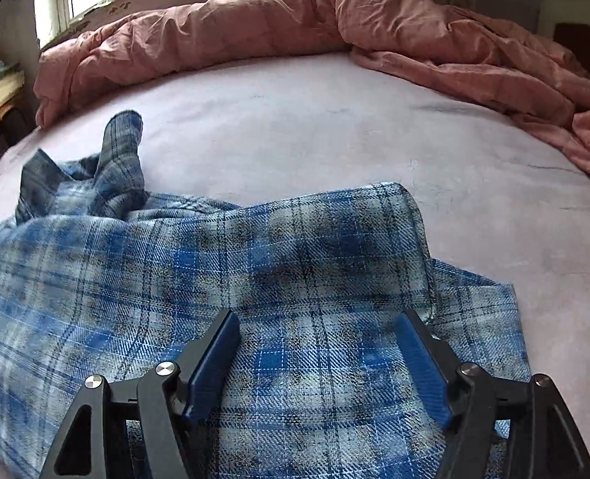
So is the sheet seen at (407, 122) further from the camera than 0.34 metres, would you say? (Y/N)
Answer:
N.
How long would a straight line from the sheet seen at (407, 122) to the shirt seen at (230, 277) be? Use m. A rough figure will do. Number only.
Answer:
0.24
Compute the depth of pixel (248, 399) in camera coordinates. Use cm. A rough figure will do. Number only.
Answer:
9
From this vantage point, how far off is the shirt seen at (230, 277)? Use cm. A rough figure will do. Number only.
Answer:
13
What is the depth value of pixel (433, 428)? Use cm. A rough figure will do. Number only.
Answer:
7
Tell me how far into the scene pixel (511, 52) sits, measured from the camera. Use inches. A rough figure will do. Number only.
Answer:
10
